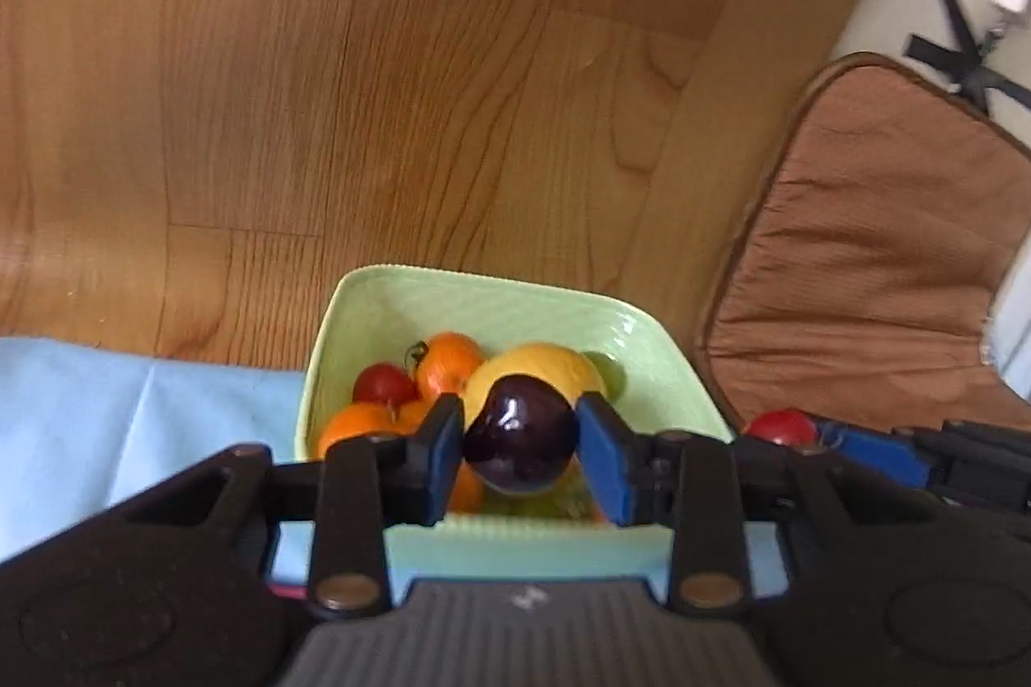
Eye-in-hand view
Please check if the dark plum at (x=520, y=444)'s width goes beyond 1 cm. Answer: yes
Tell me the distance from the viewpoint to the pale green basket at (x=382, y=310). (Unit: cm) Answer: 31.1 cm
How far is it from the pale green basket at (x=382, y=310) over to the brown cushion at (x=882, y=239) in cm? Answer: 34.3 cm
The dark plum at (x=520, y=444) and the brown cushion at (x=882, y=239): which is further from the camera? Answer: the brown cushion
